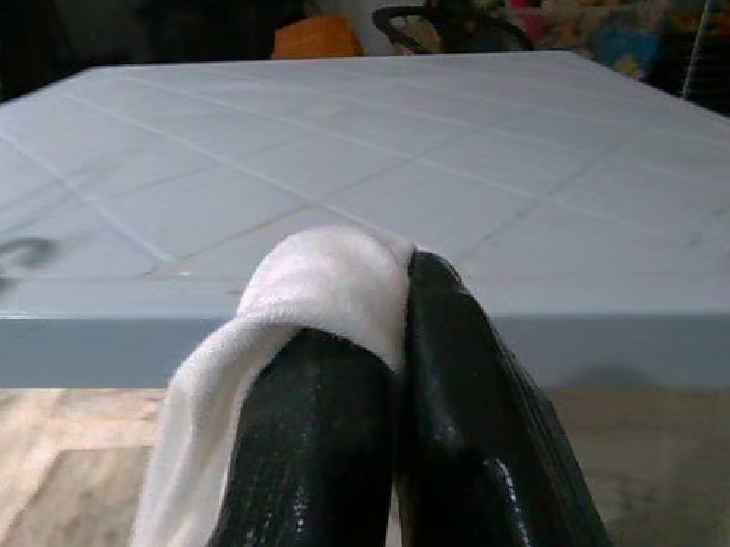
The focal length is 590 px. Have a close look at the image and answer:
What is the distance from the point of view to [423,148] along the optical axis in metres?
0.476

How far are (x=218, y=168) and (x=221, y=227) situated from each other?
110mm

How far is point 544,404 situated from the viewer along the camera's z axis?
0.069 m

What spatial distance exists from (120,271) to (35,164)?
226mm

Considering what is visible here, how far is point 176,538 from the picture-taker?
0.245 ft

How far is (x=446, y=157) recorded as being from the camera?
0.456 meters

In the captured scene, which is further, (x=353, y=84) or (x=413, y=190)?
(x=353, y=84)

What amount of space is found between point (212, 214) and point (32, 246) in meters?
0.101

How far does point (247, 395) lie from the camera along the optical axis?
0.217ft

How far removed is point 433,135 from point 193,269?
28.7 cm

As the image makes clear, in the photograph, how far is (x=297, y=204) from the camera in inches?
14.58

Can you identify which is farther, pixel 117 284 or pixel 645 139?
pixel 645 139

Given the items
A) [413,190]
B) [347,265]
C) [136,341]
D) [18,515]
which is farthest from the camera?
[18,515]

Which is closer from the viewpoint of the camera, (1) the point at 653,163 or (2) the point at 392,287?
(2) the point at 392,287

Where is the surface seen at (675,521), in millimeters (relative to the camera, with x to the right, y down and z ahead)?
(487, 391, 973)

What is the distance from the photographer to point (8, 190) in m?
0.393

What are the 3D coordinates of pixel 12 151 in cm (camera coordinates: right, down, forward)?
(-29.8, -10.3, 48.3)

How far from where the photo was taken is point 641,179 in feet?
1.347

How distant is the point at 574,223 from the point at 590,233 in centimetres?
1.5

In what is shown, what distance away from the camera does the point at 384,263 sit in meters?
0.081

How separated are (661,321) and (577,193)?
0.476ft

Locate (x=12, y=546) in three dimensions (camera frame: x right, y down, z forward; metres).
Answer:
(-0.578, 0.447, 0.945)

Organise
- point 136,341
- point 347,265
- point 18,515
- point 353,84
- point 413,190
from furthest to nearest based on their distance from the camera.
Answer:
1. point 18,515
2. point 353,84
3. point 413,190
4. point 136,341
5. point 347,265
